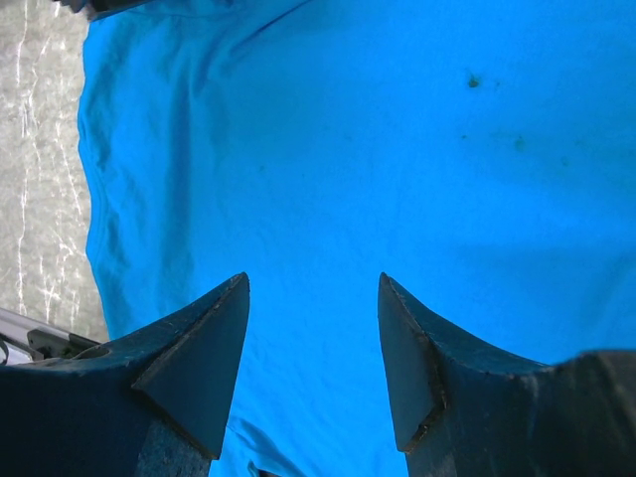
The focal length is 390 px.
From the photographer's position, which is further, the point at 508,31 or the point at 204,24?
the point at 204,24

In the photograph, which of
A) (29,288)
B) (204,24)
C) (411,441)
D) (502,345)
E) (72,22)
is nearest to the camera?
(411,441)

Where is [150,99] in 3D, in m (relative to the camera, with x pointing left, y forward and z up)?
(0.154, 0.340, 0.120)

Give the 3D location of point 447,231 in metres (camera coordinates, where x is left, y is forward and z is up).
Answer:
(-0.083, 0.265, 0.004)

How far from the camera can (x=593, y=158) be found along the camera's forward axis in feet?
0.719

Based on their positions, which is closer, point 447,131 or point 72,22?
point 447,131

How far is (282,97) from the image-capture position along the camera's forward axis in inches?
11.39

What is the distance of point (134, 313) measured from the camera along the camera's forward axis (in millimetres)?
429

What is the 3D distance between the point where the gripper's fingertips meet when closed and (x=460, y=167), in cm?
15.1

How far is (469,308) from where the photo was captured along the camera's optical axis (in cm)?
27.3

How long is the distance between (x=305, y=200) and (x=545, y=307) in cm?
18.2

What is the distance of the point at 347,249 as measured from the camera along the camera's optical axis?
301mm

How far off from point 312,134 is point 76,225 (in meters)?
0.322

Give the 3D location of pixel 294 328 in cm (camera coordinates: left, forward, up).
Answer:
(2.7, 34.3, -8.1)

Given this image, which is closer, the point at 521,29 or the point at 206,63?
the point at 521,29

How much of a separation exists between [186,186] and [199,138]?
0.153 feet

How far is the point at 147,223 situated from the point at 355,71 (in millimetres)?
249

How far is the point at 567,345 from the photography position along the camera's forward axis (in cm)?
25.2

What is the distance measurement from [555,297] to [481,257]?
5.1cm

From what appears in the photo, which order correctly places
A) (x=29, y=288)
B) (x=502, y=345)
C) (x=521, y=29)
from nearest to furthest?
(x=521, y=29), (x=502, y=345), (x=29, y=288)

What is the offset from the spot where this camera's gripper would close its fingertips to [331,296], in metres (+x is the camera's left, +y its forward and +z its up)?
(-0.010, 0.169, -0.030)

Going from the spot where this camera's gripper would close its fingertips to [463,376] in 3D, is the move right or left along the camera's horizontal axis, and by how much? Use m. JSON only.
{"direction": "right", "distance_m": 0.025}

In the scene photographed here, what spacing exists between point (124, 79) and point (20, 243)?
0.309 m

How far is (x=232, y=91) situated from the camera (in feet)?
1.001

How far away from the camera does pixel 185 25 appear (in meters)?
0.304

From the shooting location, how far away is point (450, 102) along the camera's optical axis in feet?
0.797

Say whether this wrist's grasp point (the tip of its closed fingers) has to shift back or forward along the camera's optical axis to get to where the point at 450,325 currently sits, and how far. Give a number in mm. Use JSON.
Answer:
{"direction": "back", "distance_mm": 53}
